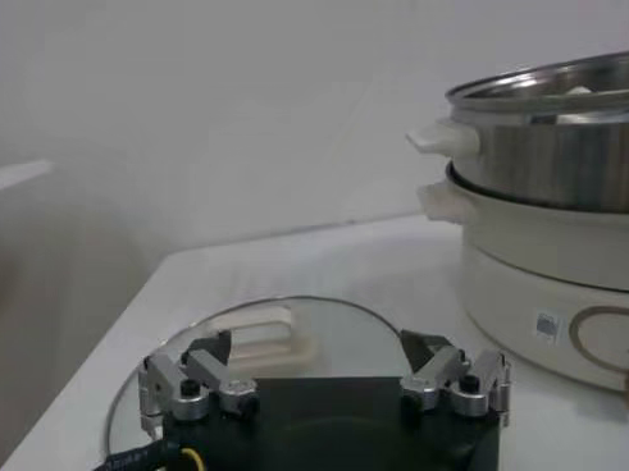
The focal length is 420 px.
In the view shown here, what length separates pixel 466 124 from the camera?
1.119 feet

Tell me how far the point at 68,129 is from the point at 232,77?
11.61 inches

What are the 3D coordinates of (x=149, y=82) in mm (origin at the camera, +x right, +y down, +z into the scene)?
(-266, -245, 663)

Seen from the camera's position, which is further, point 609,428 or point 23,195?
point 23,195

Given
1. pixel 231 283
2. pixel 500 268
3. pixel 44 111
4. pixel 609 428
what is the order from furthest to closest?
pixel 44 111 → pixel 231 283 → pixel 500 268 → pixel 609 428

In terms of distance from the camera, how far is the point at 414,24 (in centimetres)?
63.5

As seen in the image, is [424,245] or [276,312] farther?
[424,245]

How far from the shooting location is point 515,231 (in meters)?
0.323

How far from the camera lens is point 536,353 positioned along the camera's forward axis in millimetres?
341

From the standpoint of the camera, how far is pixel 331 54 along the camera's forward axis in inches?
25.56

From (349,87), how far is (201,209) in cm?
32.2

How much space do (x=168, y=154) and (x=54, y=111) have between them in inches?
7.83

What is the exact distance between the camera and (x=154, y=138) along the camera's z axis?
0.694 meters

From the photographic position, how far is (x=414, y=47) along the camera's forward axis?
646 millimetres

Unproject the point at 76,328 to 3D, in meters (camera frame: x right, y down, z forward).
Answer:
(-0.484, 0.188, 0.824)

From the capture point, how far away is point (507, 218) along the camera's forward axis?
32.5cm

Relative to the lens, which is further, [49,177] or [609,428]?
[49,177]

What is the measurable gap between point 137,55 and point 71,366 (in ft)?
2.111

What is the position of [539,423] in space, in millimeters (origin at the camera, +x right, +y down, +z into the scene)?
(161, 134, 305)

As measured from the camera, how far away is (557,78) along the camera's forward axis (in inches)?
18.38

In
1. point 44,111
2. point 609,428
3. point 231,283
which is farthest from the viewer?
point 44,111

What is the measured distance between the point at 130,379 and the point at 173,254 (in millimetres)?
369

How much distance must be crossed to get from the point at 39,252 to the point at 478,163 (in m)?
0.782
